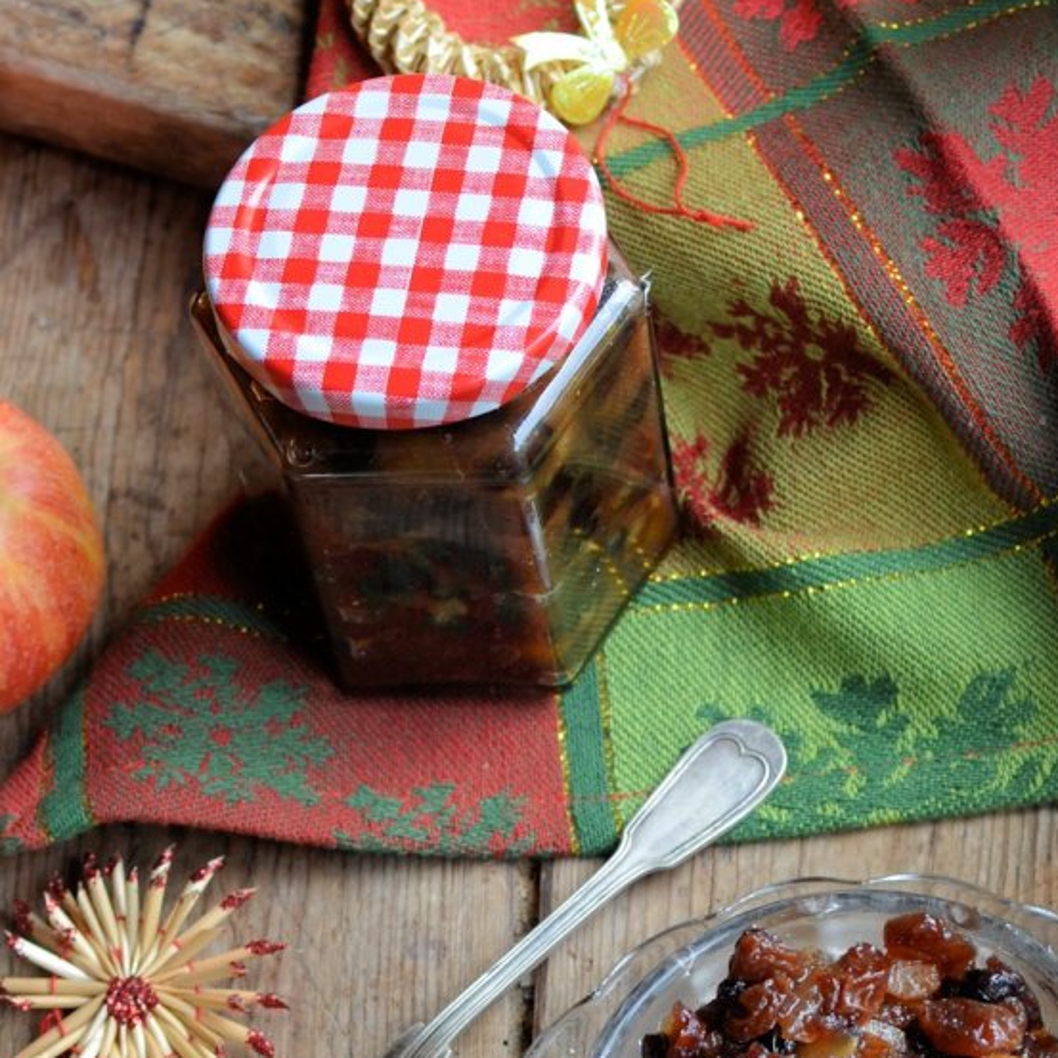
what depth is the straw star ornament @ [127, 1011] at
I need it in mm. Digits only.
783
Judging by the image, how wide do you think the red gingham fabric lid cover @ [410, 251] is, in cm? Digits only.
6.9
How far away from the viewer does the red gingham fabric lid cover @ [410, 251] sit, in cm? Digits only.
75.3
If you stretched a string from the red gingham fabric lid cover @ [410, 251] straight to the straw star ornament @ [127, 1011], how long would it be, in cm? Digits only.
14.8
